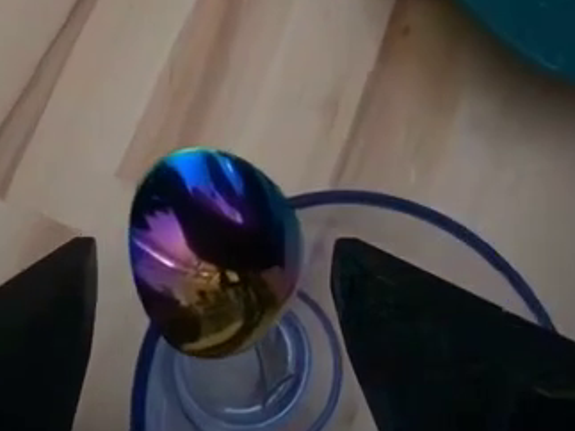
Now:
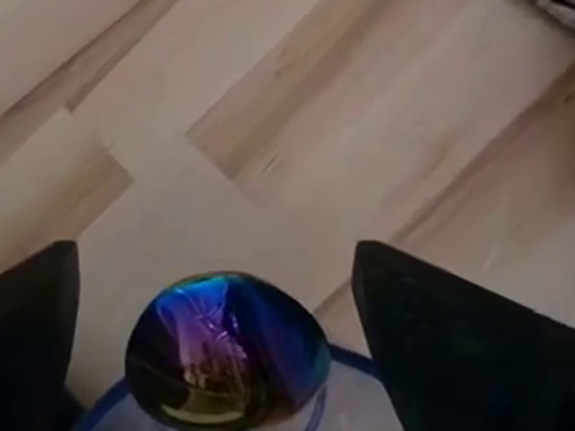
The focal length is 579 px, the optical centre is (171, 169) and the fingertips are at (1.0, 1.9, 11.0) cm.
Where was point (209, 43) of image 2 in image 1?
[106, 90]
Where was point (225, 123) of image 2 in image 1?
[148, 149]
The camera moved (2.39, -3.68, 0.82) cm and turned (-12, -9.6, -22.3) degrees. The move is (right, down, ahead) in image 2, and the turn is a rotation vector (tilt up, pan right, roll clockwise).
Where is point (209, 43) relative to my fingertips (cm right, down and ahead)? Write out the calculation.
Same point in image 1: (106, 90)
Lens distortion: small
Without the rotation = (106, 90) rotated by (12, 9.6, 22.3) degrees = (261, -37)
Shift in y = -37 - 43 = -80 px
Pixels from centre = -37 - 169 = -206 px
Depth = (focal length · move down - pixels from centre · move ahead) / shift = (579 · (-3.68) - (-206) · 0.82) / (-80) = (-2130.72 - (-168.92)) / (-80) = -1961.8 / (-80) = 24.5 cm
Right of the camera = (x - centre x) · depth / focal length = (209 - 171) · 24.5 / 579 = 1.6 cm
Down from the camera = (y - centre y) · depth / focal length = (43 - 169) · 24.5 / 579 = -5.3 cm
From the fingertips = (right, down, depth) - fingertips = (1.6, -5.3, 24.5) - (1.0, 1.9, 11.0) = (0.6, -7.2, 13.5) cm
Between the fingers? no
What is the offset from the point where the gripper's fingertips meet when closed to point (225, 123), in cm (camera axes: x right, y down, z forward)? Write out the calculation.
Same point in image 1: (148, 149)
Lens distortion: small
Without the rotation = (148, 149) rotated by (12, 9.6, 22.3) degrees = (278, 39)
Shift in y = 39 - 123 = -84 px
Pixels from centre = 39 - 169 = -130 px
Depth = (focal length · move down - pixels from centre · move ahead) / shift = (579 · (-3.68) - (-130) · 0.82) / (-84) = (-2130.72 - (-106.6)) / (-84) = -2024.12 / (-84) = 24.1 cm
Right of the camera = (x - centre x) · depth / focal length = (225 - 171) · 24.1 / 579 = 2.2 cm
Down from the camera = (y - centre y) · depth / focal length = (123 - 169) · 24.1 / 579 = -1.9 cm
From the fingertips = (right, down, depth) - fingertips = (2.2, -1.9, 24.1) - (1.0, 1.9, 11.0) = (1.2, -3.8, 13.1) cm
Between the fingers? no
